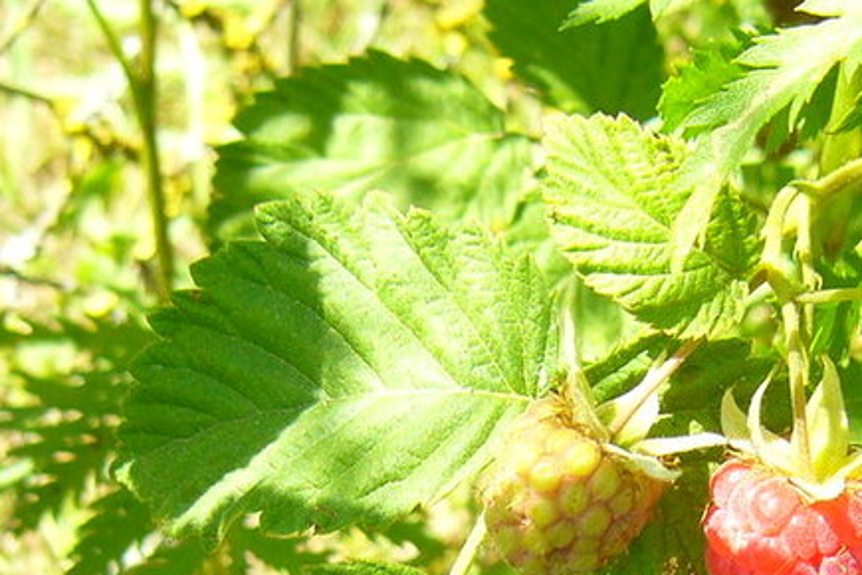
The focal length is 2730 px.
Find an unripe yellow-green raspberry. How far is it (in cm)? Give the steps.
Location: (565, 496)
Endpoints: (492, 464), (641, 526)
Size in pixels = √((641 − 492)² + (526 − 464)²) = 161 px
Actual size ≈ 1.6 cm
Distance from the camera = focal length × actual size ÷ size in pixels = 2730 × 1.6 ÷ 161 = 27.1 cm
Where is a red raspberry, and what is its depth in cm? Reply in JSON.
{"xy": [803, 550], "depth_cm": 26.5}
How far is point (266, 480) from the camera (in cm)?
28.4
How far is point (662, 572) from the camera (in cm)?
28.9
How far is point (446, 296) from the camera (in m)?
0.295
